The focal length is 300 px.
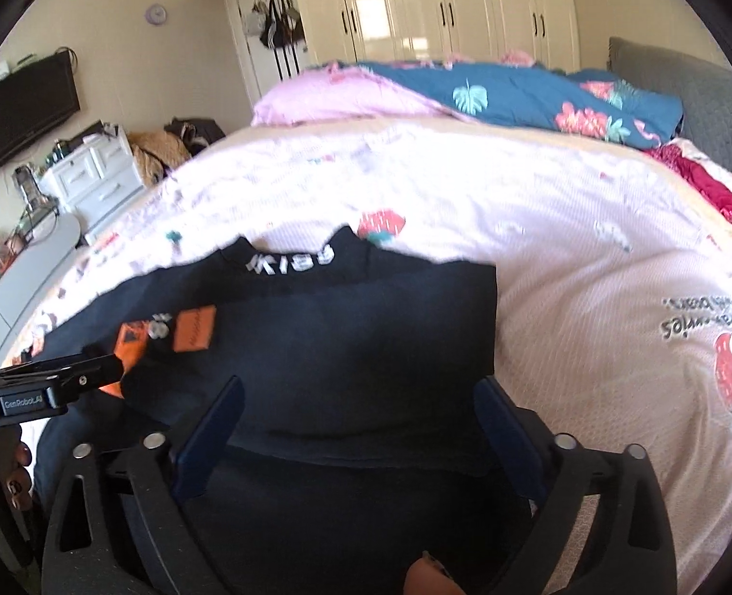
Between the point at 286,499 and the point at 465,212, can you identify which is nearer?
the point at 286,499

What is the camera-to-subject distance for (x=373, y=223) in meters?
0.328

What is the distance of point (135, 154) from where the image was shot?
45.18 inches

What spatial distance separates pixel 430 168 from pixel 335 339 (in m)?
0.349

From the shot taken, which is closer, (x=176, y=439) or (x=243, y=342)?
(x=176, y=439)

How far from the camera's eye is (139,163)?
3.838 ft

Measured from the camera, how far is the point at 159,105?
1.489 m

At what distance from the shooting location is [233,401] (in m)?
0.098

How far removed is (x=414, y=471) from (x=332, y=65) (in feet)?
4.710

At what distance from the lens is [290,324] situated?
223 mm

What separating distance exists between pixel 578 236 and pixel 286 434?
0.344 m

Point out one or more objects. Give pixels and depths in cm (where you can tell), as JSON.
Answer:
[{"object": "pink pillow", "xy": [324, 103], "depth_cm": 92.5}, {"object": "bed", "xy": [578, 251], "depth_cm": 24.7}, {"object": "white dresser", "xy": [98, 174]}, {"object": "blue flowered quilt", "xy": [554, 97], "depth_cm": 58.9}]

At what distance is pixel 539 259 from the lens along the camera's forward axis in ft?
0.808

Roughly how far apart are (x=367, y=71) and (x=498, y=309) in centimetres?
110.6

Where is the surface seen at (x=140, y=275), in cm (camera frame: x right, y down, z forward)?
(-29.4, -2.9, 30.2)

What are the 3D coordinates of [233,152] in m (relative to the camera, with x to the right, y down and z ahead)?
(-0.301, -0.333, 0.567)

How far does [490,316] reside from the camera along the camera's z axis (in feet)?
0.636

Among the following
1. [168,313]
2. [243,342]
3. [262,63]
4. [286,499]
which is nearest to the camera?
[286,499]
